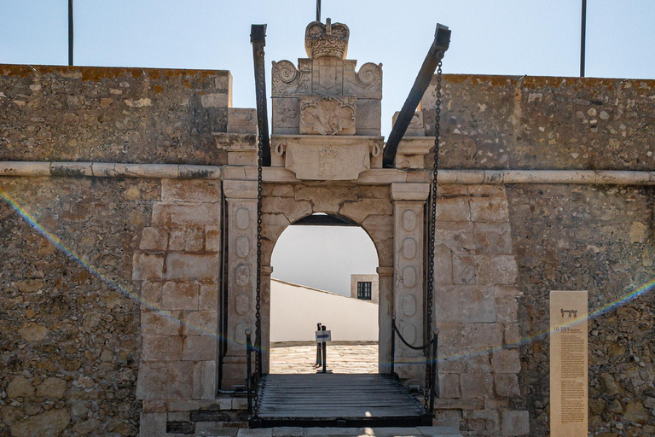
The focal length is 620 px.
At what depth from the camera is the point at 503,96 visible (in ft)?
20.5

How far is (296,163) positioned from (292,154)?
3.8 inches

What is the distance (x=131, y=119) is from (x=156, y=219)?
3.37 ft

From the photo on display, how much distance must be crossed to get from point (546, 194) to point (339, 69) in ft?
7.86

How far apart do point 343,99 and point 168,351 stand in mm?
2865

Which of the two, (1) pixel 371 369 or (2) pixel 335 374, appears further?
(1) pixel 371 369

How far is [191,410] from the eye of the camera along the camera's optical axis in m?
5.66

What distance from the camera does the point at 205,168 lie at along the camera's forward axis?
19.6 ft

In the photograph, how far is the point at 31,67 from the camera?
5.99 m

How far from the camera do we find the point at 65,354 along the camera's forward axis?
579cm

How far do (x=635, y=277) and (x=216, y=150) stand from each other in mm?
4343

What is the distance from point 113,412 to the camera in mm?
5766

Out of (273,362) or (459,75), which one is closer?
(459,75)

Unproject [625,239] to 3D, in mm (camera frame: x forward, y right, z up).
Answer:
(6223, 2978, -209)

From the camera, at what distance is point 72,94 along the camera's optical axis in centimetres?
602

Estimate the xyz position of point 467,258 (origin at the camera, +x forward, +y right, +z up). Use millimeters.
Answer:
(6000, 1352, -382)

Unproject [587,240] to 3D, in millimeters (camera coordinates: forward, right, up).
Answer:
(6180, 2577, -216)

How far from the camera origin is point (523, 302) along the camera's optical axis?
6.06 metres

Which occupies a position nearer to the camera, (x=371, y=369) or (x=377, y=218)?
(x=377, y=218)

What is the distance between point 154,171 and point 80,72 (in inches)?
48.4

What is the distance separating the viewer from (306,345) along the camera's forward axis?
1166cm
